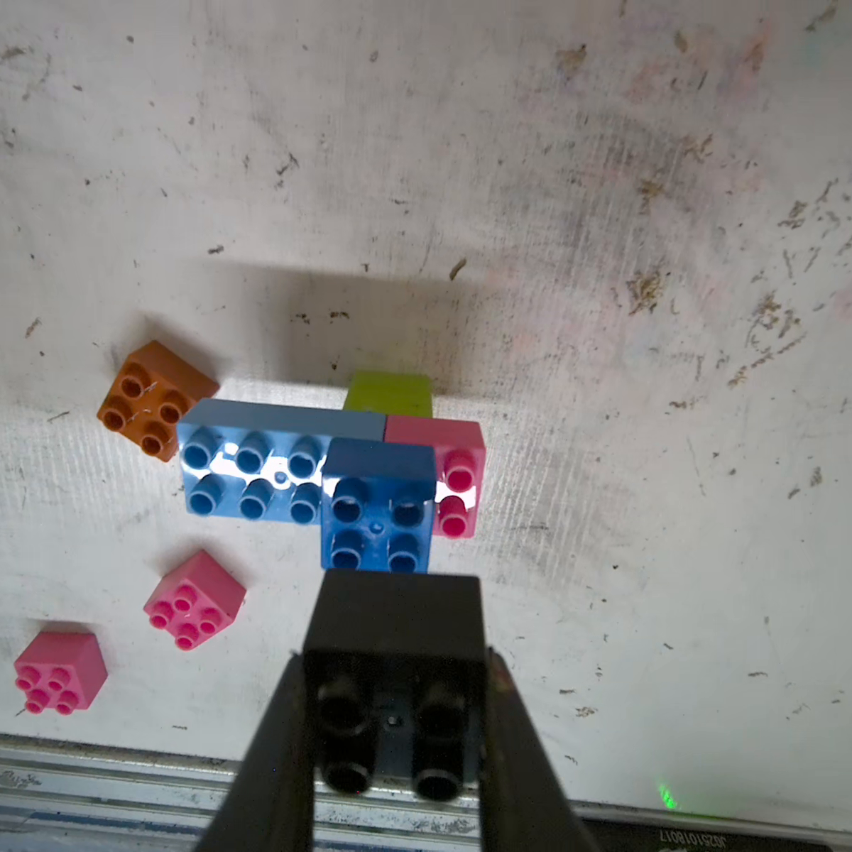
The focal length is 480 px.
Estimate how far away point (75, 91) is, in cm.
16.3
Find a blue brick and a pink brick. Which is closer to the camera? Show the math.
Blue brick: pixel (253, 451), depth ≈ 14.4 cm
Pink brick: pixel (192, 608), depth ≈ 22.3 cm
Depths: 14.4 < 22.3
Closer to the camera: blue brick
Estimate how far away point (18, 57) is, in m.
0.159
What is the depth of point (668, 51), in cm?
15.7
